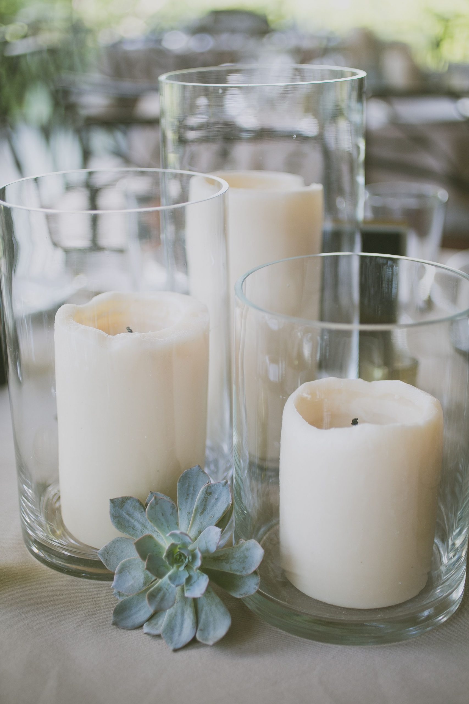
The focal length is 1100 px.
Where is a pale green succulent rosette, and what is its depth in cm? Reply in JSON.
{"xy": [178, 562], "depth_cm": 50.1}
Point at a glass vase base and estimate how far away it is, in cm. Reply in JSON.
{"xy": [64, 545], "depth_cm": 55.3}
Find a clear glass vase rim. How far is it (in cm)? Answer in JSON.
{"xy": [259, 68], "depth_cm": 66.5}
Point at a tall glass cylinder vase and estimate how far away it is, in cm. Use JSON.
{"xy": [273, 153], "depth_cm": 64.5}
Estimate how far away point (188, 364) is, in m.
0.532
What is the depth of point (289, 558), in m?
0.511
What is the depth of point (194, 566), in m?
0.493
